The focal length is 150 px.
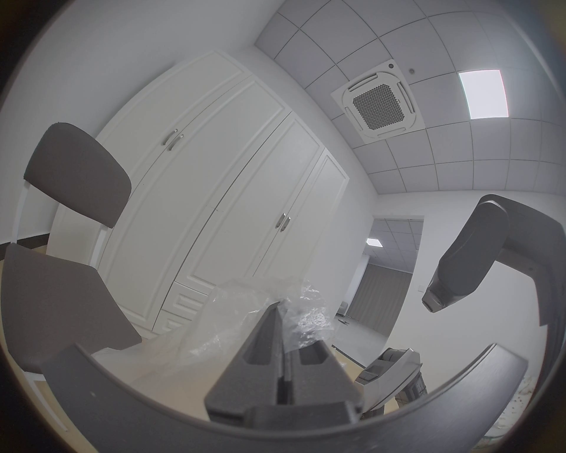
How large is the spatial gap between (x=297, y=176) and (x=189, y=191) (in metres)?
0.689

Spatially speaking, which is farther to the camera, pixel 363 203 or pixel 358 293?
pixel 358 293

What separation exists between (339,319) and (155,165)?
5907 mm

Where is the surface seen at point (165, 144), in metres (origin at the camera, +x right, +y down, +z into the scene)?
(-0.589, -0.418, 0.593)

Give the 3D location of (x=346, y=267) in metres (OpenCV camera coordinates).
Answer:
(1.019, 0.653, 2.305)

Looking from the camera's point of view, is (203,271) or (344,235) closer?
(203,271)

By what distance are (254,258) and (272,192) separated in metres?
0.418

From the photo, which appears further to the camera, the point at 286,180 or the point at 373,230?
the point at 373,230

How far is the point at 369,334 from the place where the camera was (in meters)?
3.730

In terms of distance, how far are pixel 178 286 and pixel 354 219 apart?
2422 mm

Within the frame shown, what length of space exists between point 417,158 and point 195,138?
2.673 meters

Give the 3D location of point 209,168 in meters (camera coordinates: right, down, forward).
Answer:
(-0.385, -0.310, 0.730)

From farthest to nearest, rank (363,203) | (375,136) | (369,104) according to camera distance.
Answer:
(363,203) > (375,136) > (369,104)

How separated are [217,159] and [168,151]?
26.2 centimetres

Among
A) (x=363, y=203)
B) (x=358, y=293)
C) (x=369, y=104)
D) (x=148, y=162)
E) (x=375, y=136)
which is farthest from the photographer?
(x=358, y=293)

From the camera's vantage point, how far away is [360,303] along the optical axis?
5.324 meters

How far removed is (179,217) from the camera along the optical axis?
2.209 ft

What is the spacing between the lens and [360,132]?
184.6 cm

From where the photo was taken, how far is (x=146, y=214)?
0.583 metres

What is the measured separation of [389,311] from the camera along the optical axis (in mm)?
4857

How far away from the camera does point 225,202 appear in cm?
79.3

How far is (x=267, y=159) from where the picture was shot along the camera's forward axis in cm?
90.3

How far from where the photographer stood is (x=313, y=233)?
1143 millimetres
